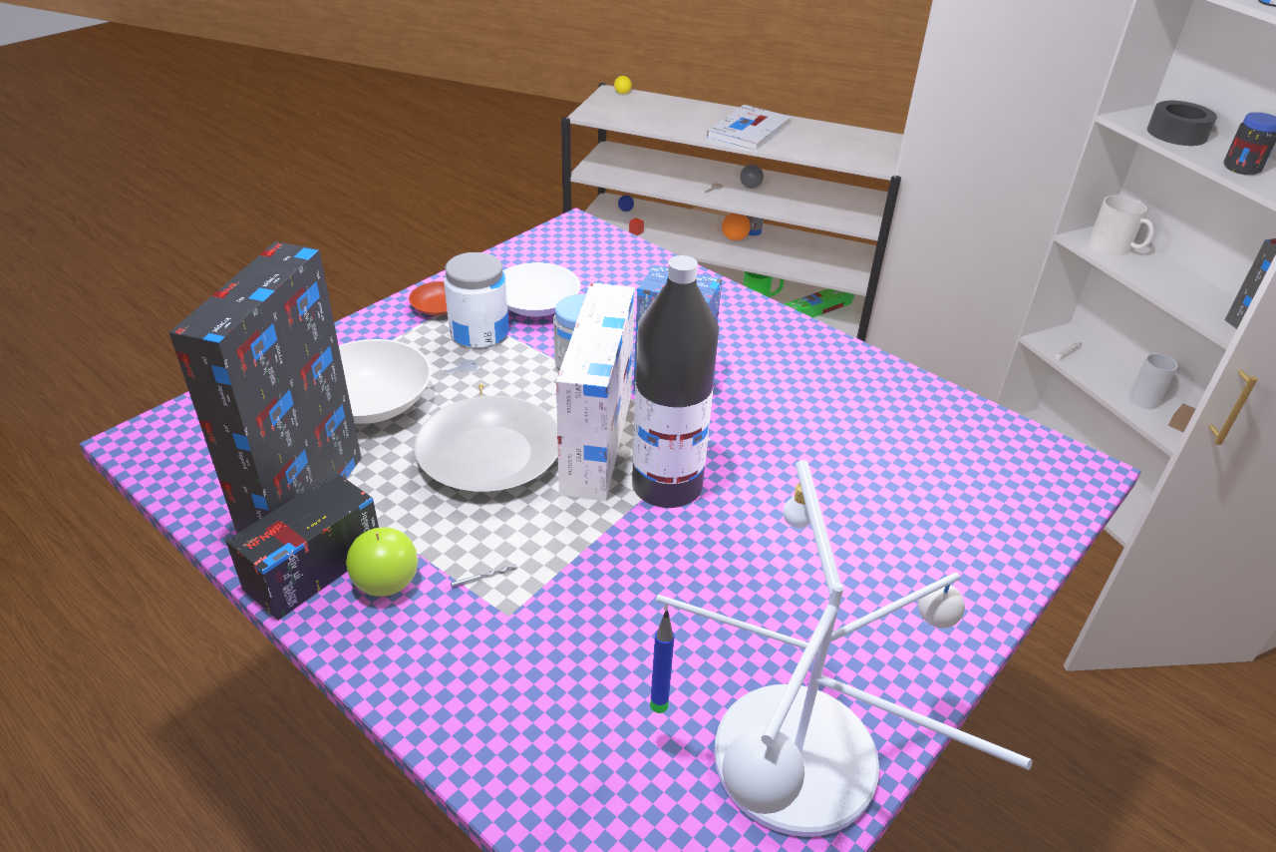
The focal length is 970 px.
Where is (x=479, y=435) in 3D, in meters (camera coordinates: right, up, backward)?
(-0.204, -0.012, -1.248)

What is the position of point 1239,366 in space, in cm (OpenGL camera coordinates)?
(93.5, 9.2, -150.3)

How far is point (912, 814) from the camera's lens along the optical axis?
1.752m

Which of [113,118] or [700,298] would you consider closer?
[700,298]

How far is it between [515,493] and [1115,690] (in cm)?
144.9

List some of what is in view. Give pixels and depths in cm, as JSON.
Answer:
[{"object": "bowl", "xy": [538, 287], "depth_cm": 152.2}, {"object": "box", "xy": [301, 544], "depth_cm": 99.5}]

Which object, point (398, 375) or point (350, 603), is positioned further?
point (398, 375)

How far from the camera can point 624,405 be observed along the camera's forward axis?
1.254 metres

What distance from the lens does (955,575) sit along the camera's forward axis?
0.837 meters

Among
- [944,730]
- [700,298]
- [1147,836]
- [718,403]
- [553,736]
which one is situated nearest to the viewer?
[944,730]

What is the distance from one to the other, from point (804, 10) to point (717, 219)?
1.639m

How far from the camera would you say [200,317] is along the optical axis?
36.08 inches

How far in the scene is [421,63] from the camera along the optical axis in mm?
4401

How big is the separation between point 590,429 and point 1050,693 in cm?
135.0

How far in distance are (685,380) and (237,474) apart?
1.567 feet

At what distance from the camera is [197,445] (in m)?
1.222

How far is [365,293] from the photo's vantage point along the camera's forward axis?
3.016m

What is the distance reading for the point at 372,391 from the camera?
131.0cm
